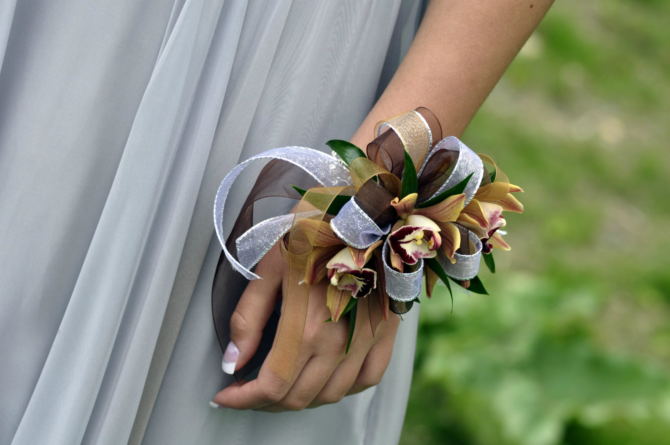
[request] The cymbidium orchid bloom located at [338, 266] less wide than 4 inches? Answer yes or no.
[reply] Yes.
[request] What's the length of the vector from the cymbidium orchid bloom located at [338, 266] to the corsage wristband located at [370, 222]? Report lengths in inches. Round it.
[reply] 1 inch.
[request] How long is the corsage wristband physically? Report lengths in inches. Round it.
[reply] 6 inches.
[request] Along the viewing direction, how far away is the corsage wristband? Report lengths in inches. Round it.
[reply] 17 inches.
